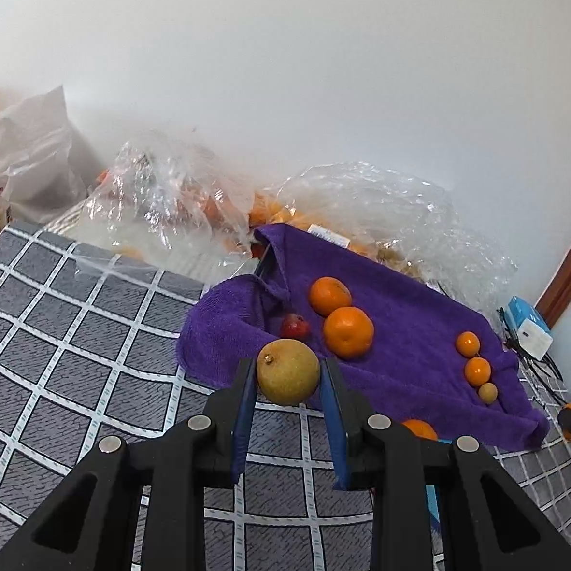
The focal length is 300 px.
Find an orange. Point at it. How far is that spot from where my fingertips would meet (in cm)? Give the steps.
Where the fingertips would meet: pixel (287, 368), depth ~ 13.1 cm
Orange: pixel (347, 331), depth ~ 22.8 cm
Forward = object depth - fingertip depth = 22.8 - 13.1 = 9.7 cm
Right of the fingertips ~ 4.7 cm
Down from the fingertips ~ -0.3 cm
Total distance = sqrt(forward**2 + right**2 + down**2) = sqrt(9.7**2 + 4.7**2 + (-0.3)**2) = 10.8 cm
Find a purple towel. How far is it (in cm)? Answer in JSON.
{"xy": [411, 372], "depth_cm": 25.9}
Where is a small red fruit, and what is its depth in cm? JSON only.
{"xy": [296, 326], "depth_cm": 22.8}
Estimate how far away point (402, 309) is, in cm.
35.9
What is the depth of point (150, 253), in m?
0.249
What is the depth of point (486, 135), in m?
0.393
